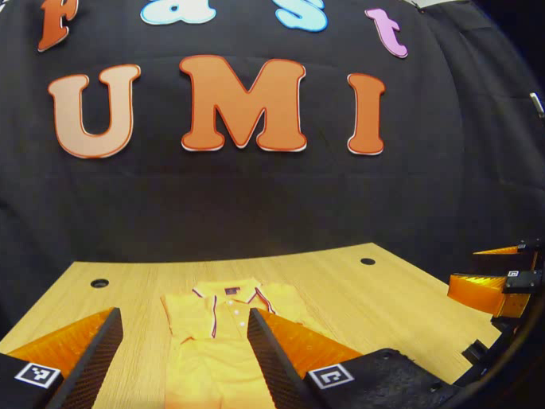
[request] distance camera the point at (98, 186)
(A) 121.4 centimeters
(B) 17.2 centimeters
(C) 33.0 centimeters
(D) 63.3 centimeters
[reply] (D) 63.3 centimeters
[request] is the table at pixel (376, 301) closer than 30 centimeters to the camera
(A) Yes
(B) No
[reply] (B) No
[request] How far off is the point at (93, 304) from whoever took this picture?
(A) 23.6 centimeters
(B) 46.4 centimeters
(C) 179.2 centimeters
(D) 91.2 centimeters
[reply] (B) 46.4 centimeters
